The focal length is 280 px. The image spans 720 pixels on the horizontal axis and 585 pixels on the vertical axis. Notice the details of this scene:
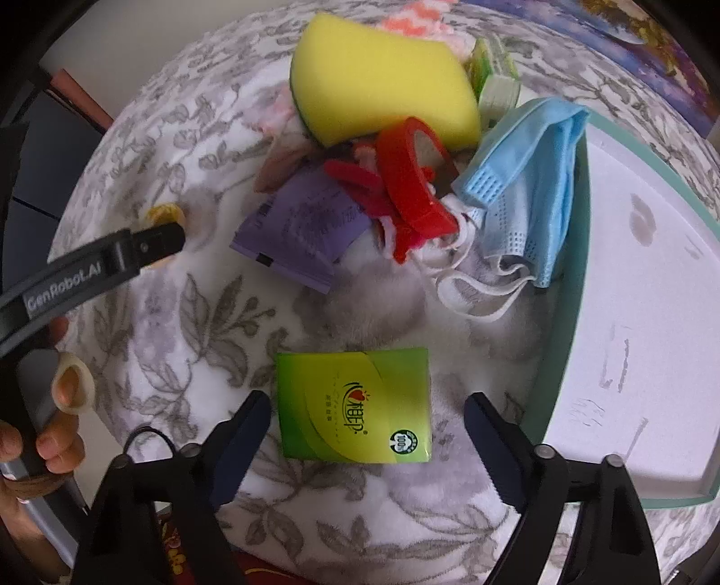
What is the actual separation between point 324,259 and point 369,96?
0.244 feet

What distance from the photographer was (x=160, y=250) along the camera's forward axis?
0.380ft

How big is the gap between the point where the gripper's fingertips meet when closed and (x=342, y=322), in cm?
3.6

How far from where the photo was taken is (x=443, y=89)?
0.325 feet

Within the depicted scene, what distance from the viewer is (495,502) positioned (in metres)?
0.108

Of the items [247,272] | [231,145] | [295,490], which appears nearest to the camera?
[295,490]

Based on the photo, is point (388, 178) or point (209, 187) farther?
point (209, 187)

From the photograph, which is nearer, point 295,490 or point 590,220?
point 590,220

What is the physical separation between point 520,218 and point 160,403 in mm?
239

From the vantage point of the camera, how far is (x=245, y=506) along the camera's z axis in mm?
125

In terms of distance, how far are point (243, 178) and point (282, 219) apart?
0.272 feet

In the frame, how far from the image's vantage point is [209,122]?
180mm

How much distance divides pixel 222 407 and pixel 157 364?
0.065 m

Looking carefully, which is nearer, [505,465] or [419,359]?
[505,465]

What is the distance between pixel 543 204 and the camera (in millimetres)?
95

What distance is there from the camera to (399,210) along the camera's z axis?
0.341 ft

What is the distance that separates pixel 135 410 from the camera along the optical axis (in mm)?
150

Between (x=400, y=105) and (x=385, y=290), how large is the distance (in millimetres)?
88

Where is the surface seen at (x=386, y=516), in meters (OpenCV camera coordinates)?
(0.011, 0.103, 0.115)

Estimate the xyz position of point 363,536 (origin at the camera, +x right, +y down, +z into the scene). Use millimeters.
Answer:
(-1, 118, 114)

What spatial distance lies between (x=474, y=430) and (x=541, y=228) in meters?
0.091

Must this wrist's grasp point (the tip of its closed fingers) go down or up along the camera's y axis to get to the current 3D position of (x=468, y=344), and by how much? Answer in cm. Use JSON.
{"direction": "up", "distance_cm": 2.4}

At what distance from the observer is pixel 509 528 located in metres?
0.103

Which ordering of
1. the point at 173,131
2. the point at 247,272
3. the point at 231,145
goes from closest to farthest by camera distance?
the point at 247,272 → the point at 231,145 → the point at 173,131

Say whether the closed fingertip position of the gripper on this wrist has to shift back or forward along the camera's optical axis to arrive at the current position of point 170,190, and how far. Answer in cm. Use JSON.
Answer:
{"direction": "forward", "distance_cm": 4.3}

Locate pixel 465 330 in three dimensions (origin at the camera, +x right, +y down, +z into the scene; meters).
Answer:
(0.047, 0.006, 0.124)

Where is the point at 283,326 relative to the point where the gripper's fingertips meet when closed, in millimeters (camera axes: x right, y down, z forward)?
(-43, -32, 9)
